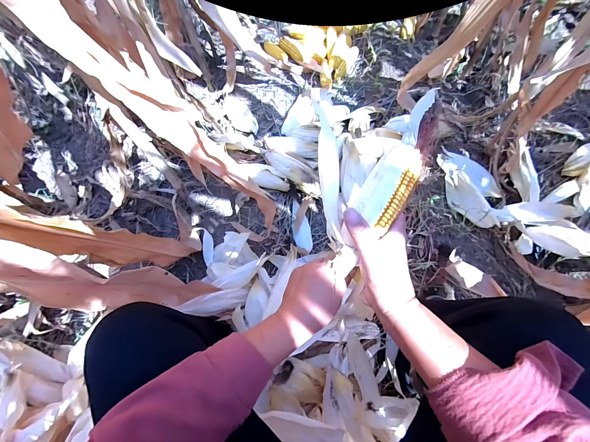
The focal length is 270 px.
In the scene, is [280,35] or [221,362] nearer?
[221,362]

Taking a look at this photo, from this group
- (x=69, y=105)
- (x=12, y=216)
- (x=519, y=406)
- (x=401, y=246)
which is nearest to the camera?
(x=519, y=406)

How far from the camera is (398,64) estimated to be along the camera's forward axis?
1076 mm

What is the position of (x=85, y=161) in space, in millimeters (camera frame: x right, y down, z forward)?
(-809, -230, 1026)

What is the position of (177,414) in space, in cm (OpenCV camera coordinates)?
(-11.0, 18.3, 25.0)

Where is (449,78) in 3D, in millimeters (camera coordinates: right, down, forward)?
(615, -567, 1056)

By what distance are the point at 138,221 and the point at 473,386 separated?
2.988 feet

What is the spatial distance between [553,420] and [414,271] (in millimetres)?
515

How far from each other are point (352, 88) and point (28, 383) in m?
1.326

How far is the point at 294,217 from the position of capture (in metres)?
0.841

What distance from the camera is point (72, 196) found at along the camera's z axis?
92.7cm

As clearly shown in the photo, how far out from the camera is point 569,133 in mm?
830

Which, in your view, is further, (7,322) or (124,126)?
(7,322)

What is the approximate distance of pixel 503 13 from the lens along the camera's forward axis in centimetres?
78.4

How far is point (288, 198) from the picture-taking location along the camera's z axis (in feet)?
2.868

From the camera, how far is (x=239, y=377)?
280 mm

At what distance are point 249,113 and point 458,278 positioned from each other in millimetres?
865

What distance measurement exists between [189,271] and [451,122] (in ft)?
3.385

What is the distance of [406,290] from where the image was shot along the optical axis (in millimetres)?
294

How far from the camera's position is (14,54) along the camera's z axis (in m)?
0.908

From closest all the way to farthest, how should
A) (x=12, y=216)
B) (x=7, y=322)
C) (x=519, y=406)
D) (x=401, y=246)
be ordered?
(x=519, y=406), (x=401, y=246), (x=12, y=216), (x=7, y=322)

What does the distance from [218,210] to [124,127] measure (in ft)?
1.292

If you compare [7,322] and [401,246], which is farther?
[7,322]
